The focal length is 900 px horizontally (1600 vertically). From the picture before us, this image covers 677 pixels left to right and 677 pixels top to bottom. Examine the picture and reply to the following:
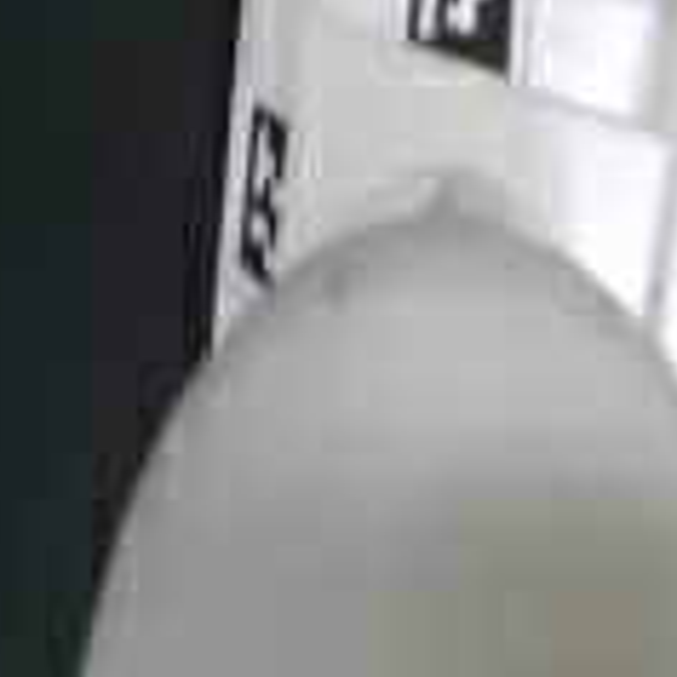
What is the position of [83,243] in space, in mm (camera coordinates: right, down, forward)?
(-56, -12, 201)

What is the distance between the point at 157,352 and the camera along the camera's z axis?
0.204 metres

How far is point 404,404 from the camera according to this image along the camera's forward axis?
0.222 ft

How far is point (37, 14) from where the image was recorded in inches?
7.58

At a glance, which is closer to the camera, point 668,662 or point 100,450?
point 668,662

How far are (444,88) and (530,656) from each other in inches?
4.50

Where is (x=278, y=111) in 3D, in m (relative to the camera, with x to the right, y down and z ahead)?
(-0.012, -0.026, 0.182)

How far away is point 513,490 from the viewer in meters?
0.067

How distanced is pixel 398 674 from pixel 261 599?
1.1 cm

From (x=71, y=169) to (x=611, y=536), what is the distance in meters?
0.155

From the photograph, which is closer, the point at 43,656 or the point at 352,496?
the point at 352,496

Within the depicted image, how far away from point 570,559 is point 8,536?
0.569ft

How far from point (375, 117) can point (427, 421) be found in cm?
10.9

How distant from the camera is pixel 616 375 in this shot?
0.222 ft

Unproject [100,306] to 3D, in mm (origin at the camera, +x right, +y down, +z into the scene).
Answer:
(-53, -4, 203)

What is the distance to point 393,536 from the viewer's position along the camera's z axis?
67 mm

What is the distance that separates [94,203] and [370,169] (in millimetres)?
64

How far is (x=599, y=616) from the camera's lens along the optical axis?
66mm

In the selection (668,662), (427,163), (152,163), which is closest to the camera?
(668,662)

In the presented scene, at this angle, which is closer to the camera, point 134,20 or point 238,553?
point 238,553

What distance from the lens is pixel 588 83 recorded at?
0.182 meters

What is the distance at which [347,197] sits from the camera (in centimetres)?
17.4

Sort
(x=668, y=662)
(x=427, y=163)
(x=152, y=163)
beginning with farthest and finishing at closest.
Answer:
(x=152, y=163) > (x=427, y=163) > (x=668, y=662)
